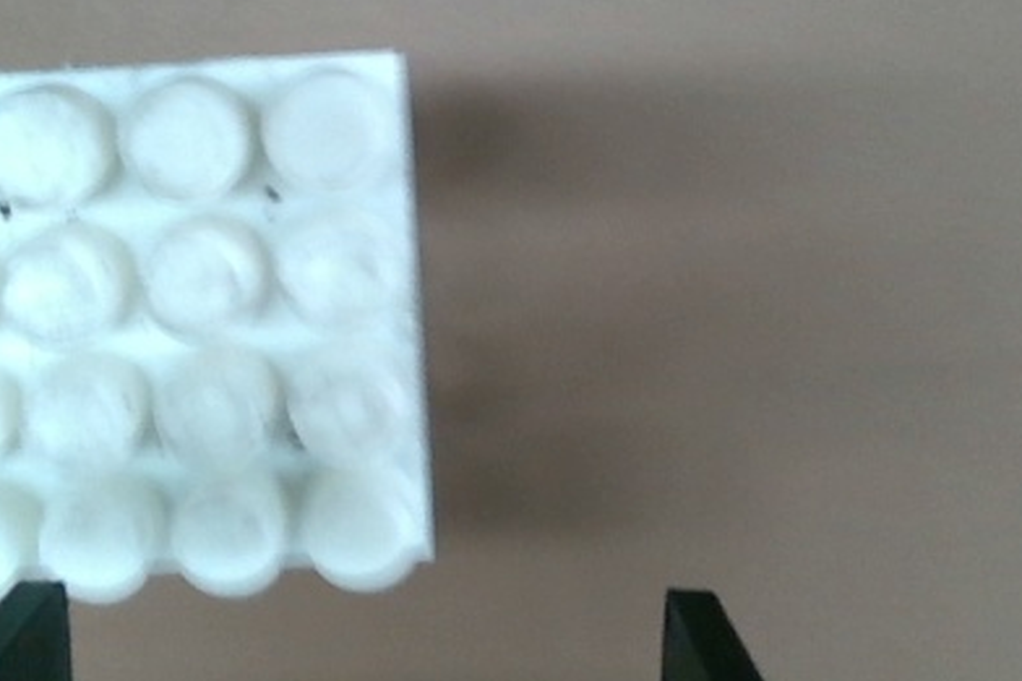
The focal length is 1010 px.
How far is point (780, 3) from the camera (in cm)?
23.1
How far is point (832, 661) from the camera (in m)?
0.271
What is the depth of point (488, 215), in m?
0.243
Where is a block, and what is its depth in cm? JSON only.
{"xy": [136, 280], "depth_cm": 23.7}
